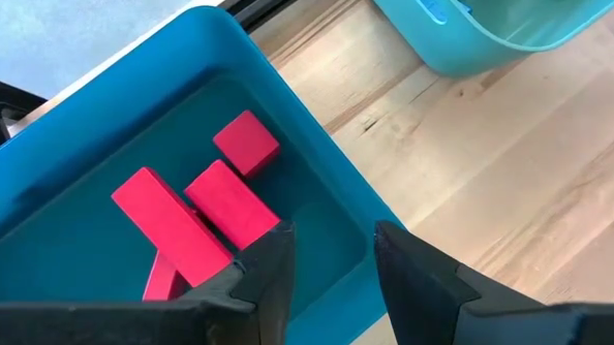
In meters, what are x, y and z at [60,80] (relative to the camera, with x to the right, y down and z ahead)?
(-0.792, -0.297, 1.079)

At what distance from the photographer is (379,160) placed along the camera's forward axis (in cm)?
23.8

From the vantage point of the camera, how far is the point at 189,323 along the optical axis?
0.035m

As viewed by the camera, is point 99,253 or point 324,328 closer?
point 324,328

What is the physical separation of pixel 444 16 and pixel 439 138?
0.082 m

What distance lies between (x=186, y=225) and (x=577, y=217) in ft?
0.883

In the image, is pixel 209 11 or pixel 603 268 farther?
pixel 603 268

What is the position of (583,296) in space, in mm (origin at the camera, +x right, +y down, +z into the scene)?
(198, 89, 233)

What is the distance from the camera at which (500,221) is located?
236mm

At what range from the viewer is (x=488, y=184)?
0.784ft

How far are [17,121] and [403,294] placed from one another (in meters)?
0.273

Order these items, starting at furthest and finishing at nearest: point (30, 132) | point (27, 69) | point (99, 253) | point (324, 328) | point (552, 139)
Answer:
point (27, 69)
point (552, 139)
point (99, 253)
point (324, 328)
point (30, 132)

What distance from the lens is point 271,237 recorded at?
9.0 cm

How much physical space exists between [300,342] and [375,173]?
12.2cm

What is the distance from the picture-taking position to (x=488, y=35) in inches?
6.50

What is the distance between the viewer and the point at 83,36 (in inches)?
43.02

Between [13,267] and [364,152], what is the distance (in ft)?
0.811

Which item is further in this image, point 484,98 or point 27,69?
point 27,69

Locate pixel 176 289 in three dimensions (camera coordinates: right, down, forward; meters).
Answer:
(-0.078, 0.070, 0.197)

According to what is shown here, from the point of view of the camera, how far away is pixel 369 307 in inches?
6.89

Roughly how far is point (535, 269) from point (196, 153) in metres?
0.253

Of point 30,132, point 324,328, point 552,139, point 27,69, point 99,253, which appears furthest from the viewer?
point 27,69

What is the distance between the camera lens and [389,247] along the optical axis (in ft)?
0.298
